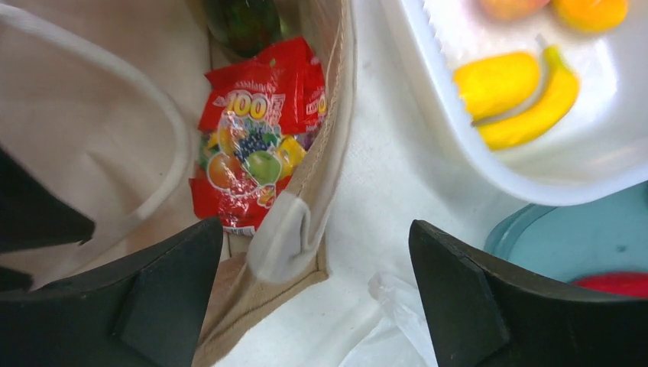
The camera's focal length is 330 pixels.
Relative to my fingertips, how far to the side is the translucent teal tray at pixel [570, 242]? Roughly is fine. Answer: Right 0.30 metres
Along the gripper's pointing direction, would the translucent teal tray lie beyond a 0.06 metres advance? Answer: Yes
